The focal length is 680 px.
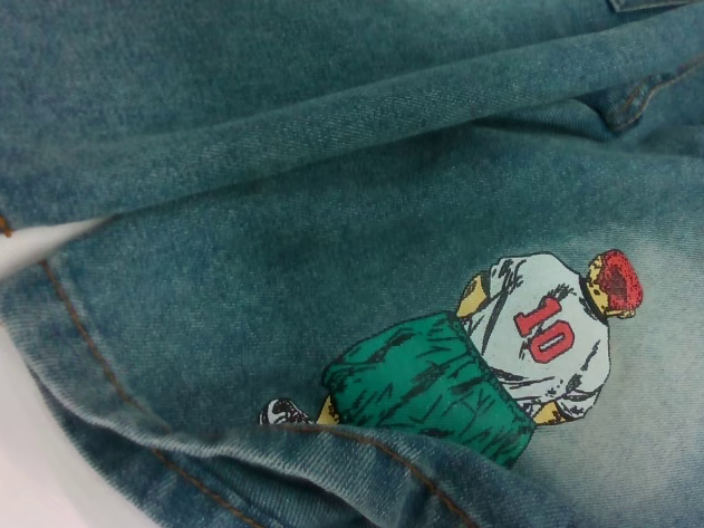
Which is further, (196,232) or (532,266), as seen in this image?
(532,266)

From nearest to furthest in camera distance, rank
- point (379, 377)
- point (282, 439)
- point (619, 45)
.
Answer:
point (282, 439), point (379, 377), point (619, 45)

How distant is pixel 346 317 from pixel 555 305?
0.272 ft

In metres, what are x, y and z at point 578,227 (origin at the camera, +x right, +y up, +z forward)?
(0.084, 0.014, 0.255)

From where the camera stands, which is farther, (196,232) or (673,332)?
(673,332)

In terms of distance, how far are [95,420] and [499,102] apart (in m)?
0.157

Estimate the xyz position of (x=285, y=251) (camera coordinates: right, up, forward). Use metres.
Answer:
(-0.020, 0.004, 0.203)

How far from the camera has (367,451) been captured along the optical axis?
0.585 feet

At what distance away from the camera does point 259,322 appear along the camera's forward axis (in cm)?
19.8

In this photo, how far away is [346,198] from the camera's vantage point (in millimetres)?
212

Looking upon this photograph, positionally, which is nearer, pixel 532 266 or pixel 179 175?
pixel 179 175

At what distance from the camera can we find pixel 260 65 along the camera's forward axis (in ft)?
0.727

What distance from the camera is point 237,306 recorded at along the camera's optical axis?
0.644 ft

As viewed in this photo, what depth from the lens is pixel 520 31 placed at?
268 mm

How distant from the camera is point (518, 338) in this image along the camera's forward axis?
235mm

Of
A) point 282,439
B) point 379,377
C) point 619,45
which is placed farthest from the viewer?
point 619,45

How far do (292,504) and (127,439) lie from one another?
4.6 centimetres

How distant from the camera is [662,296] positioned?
0.268m

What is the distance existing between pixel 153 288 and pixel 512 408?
120 mm

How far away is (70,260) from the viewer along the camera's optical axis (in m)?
0.177

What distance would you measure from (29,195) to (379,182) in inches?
4.00

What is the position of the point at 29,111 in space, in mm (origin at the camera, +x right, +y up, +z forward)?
(-89, 42, 188)
